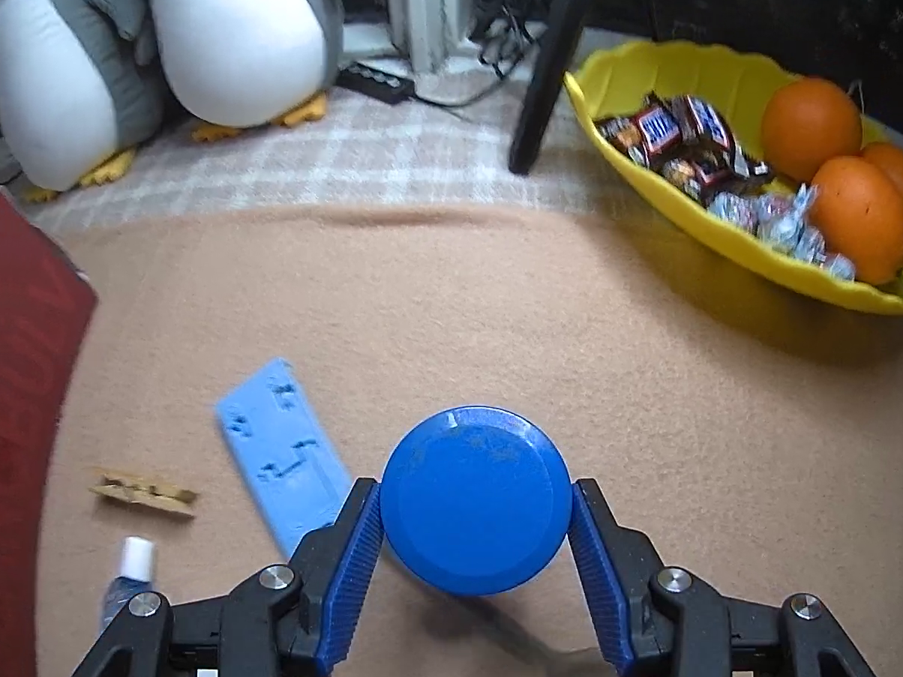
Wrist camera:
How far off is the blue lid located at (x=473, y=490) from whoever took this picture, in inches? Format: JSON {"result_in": 4.4}
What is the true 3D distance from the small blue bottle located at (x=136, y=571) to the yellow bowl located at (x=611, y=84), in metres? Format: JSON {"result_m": 0.337}
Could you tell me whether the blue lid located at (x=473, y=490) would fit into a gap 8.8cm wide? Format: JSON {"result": true}
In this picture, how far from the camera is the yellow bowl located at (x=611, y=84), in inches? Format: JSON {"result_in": 8.7}
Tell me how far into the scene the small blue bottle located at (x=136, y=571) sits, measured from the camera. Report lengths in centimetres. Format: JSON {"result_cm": 13.8}
